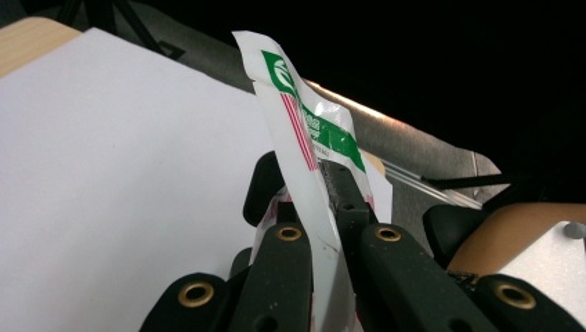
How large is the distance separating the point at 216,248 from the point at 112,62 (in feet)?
1.037

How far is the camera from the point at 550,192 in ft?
4.000

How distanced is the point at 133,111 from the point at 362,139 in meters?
1.264

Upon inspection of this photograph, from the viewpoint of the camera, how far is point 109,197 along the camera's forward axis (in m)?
0.308

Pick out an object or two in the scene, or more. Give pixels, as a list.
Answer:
- bag [304, 139]

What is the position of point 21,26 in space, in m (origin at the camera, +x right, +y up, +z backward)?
(-0.406, 0.208, -0.446)

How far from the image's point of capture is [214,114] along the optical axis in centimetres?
42.1

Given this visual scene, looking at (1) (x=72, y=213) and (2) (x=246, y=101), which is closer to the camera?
(1) (x=72, y=213)

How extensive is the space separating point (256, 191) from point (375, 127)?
4.880 feet

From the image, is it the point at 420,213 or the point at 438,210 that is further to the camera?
the point at 420,213

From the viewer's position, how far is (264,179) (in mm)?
205

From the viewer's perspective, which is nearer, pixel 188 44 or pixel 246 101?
pixel 246 101

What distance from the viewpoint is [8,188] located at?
28.6 cm

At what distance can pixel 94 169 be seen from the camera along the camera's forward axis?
32.1cm

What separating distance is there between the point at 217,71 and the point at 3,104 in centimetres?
122.0

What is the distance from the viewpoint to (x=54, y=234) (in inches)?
10.74

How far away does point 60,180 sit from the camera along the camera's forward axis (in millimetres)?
304

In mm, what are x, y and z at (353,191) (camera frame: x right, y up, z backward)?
(18, -8, -92)
